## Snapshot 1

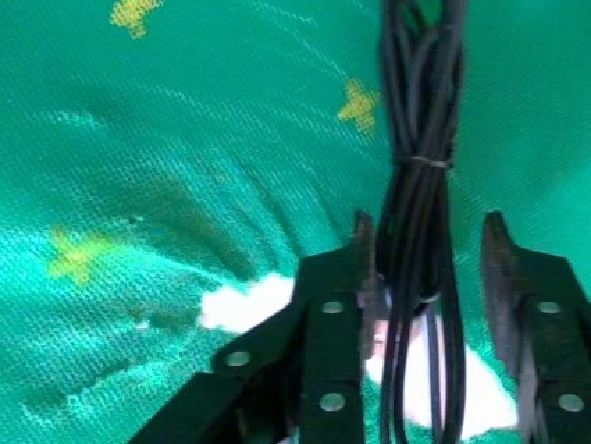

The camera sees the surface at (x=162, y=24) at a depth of 0.176 metres.
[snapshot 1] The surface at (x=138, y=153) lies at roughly 0.172 metres from the camera.
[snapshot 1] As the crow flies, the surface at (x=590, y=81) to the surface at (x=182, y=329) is 0.159 metres.
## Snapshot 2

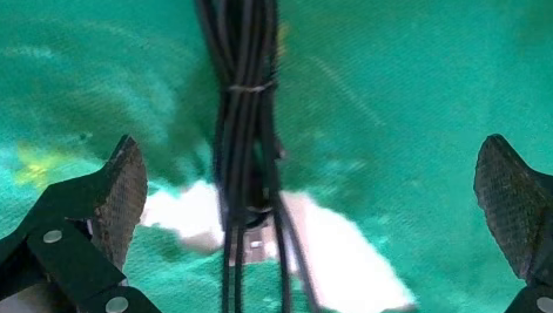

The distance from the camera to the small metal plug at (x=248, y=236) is 0.211 metres.
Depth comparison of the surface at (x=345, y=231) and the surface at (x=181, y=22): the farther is the surface at (x=345, y=231).
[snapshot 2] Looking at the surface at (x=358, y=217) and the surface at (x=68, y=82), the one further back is the surface at (x=358, y=217).
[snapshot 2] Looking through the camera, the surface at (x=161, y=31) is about 0.188 metres away.
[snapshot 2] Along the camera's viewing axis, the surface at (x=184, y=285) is 0.212 metres out.
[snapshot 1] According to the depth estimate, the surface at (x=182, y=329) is 0.177 metres from the camera.
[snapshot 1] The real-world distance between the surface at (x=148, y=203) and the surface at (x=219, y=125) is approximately 0.029 metres.
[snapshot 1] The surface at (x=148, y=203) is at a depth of 0.172 metres.
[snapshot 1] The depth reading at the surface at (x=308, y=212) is 0.181 metres.
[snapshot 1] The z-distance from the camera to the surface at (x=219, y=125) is 0.177 metres.
